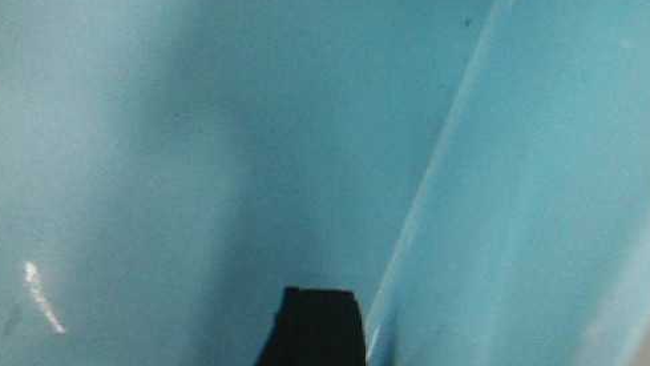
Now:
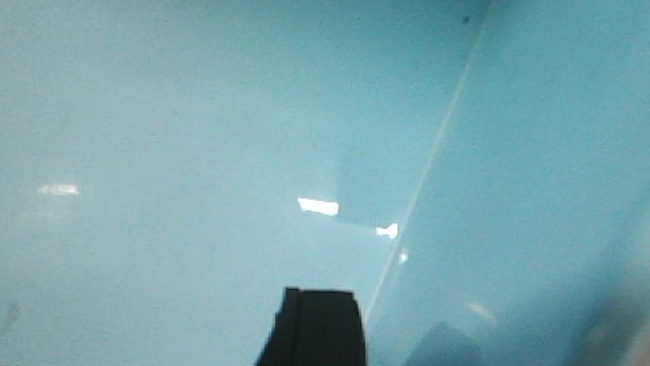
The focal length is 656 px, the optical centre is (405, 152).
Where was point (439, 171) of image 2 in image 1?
[439, 172]
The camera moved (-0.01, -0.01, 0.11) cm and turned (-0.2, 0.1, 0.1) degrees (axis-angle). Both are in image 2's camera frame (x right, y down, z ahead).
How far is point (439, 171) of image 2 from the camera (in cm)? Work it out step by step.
Match in image 1: (439, 172)
Lens distortion: small
With the camera's turn undone = (439, 172) rotated by (0.2, -0.1, -0.1) degrees = (438, 170)
Parallax in x = 438 - 439 = -1 px, too small to triangulate
Depth ≈ 14.5 cm
